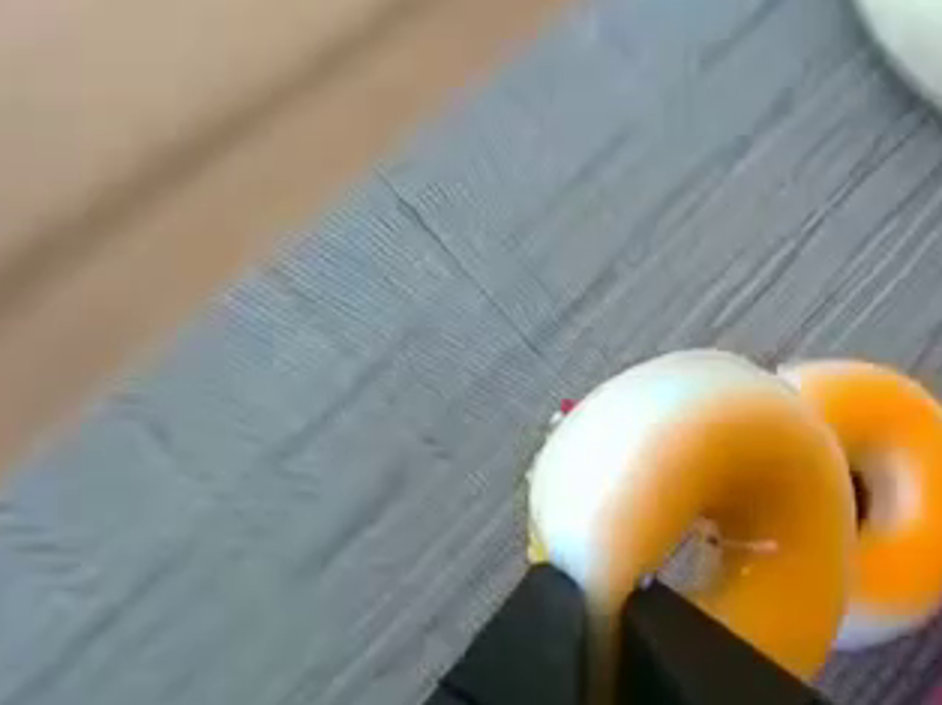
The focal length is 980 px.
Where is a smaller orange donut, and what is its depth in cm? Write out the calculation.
Pixel: (895, 496)
Endpoints: (867, 365), (921, 621)
Size in the image = sqrt((921 - 867)**2 + (621 - 365)**2) = 262 px
Actual size ~ 4.5 cm
Depth = focal length * actual size / size in the image = 980 * 4.5 / 262 = 16.8 cm
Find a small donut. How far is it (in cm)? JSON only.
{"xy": [709, 481], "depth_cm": 10.7}
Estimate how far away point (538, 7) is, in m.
0.183
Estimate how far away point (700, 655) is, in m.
0.083
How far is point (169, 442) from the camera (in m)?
0.155
